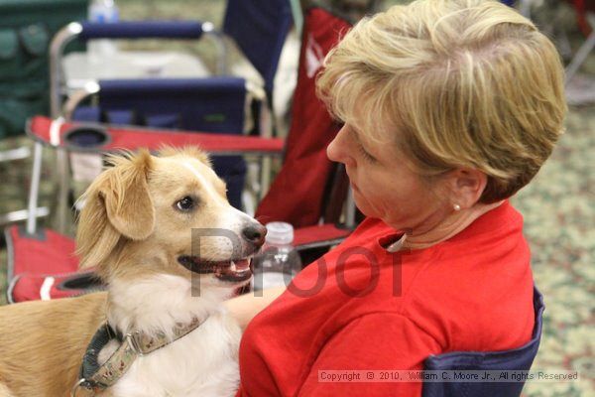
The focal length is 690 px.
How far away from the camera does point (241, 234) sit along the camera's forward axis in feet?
4.22

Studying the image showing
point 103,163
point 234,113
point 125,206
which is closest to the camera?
point 125,206

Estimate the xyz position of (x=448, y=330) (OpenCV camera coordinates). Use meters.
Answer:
(0.19, 0.16, 0.85)

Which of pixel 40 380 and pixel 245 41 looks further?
pixel 245 41

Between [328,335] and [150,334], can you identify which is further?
[150,334]

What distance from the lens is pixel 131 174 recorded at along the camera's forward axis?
4.23ft

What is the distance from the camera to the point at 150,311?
129 cm

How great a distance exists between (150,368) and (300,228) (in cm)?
69

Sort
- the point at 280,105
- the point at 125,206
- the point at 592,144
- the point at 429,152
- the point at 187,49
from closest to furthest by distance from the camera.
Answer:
the point at 429,152, the point at 125,206, the point at 280,105, the point at 592,144, the point at 187,49

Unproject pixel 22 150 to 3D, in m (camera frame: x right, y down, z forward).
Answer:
(-1.29, -0.22, 3.24)

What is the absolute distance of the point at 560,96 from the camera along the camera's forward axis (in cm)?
87

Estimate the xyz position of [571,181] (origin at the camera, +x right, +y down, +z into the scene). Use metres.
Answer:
(1.33, -0.08, 3.37)

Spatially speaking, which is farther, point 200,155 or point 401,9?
point 200,155

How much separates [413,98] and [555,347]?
1698 mm

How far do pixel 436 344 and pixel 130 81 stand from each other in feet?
5.50

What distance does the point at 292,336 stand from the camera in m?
1.02

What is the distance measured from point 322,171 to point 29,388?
905mm

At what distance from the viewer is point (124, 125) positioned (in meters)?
2.25

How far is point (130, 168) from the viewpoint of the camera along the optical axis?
4.26 feet

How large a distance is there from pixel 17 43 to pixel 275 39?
107 centimetres

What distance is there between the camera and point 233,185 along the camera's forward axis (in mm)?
2168

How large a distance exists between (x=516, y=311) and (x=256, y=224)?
1.80 feet

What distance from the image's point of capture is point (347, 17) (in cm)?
181
